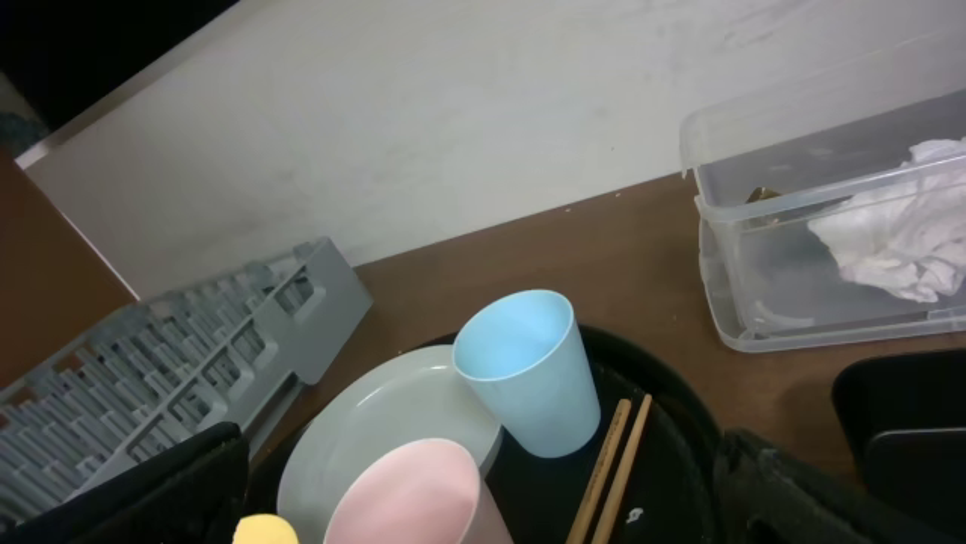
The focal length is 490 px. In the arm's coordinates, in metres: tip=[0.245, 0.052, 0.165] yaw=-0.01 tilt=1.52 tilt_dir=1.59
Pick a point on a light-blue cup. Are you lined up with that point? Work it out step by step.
Light-blue cup: pixel (541, 416)
Going straight down, the gripper lands: below the picture
Offset right in the picture ≈ -0.021 m
Offset up in the picture ≈ 0.139 m
Picture right, in the arm's axes = (cos(yaw), sin(yaw)) = (cos(-0.01), sin(-0.01)) = (1.000, -0.010)
Picture up, in the arm's axes = (-sin(yaw), cos(yaw)) = (0.010, 1.000)
Move = offset right × picture right + offset up × picture up = -0.021 × (1.000, -0.010) + 0.139 × (0.010, 1.000) = (-0.020, 0.139) m
Goal = tip + move = (0.245, 0.052) + (-0.020, 0.139) = (0.225, 0.191) m
Length of the move = √((-0.020)² + 0.139²) = 0.140 m
Lined up (within 0.02 m)? 0.140 ≥ 0.02, so no
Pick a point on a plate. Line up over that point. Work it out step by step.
Plate: pixel (411, 402)
Going straight down, the gripper lands: below the picture
Offset right in the picture ≈ -0.143 m
Offset up in the picture ≈ 0.246 m
Picture right, in the arm's axes = (cos(yaw), sin(yaw)) = (cos(-0.01), sin(-0.01)) = (1.000, -0.010)
Picture up, in the arm's axes = (-sin(yaw), cos(yaw)) = (0.010, 1.000)
Move = offset right × picture right + offset up × picture up = -0.143 × (1.000, -0.010) + 0.246 × (0.010, 1.000) = (-0.141, 0.247) m
Goal = tip + move = (0.245, 0.052) + (-0.141, 0.247) = (0.104, 0.299) m
Length of the move = √((-0.141)² + 0.247²) = 0.284 m
Already lined up (within 0.02 m)? 0.284 ≥ 0.02, so no
